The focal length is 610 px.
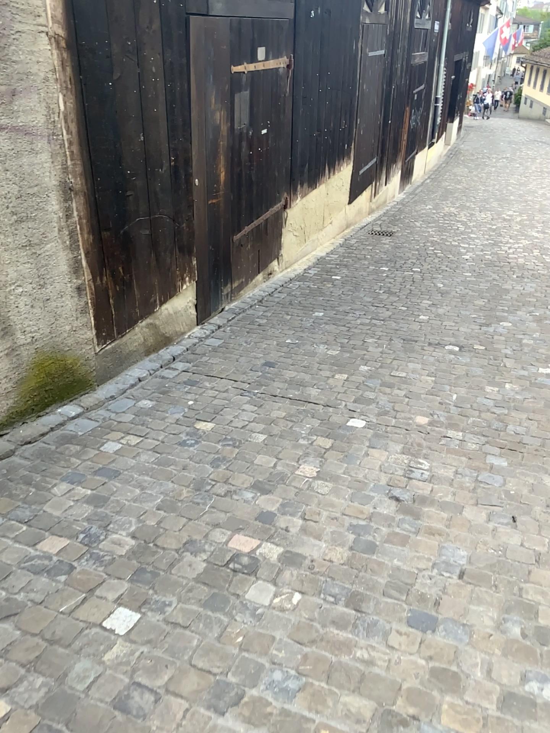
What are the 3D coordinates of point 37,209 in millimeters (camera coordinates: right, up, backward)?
(-1114, 704, -2877)

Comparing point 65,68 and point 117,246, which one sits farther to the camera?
point 117,246

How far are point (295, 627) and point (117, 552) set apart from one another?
0.72 metres

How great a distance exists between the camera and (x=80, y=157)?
121 inches

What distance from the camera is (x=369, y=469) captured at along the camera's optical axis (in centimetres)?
286

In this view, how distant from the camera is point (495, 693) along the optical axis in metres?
1.72

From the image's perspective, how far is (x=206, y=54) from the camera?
402cm

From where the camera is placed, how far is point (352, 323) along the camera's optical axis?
4938 mm

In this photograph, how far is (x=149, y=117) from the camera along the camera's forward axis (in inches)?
142

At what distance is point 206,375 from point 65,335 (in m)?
0.99

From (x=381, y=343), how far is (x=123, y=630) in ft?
10.2

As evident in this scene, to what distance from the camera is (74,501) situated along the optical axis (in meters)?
2.54

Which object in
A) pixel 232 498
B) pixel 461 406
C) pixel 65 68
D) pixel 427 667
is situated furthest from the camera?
pixel 461 406

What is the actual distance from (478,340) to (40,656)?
377 centimetres

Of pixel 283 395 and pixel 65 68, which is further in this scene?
pixel 283 395

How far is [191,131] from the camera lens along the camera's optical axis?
417 cm

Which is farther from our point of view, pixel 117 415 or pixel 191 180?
pixel 191 180

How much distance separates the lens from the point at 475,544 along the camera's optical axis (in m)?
2.34

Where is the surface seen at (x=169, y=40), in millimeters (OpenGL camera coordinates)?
(-636, 1933, -3709)

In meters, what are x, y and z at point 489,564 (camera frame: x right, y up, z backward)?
(0.79, -0.75, -2.23)

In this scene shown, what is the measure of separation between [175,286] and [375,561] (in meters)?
2.70

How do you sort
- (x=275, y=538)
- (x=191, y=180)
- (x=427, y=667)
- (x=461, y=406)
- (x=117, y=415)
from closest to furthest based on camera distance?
(x=427, y=667) < (x=275, y=538) < (x=117, y=415) < (x=461, y=406) < (x=191, y=180)

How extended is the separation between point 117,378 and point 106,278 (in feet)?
2.21
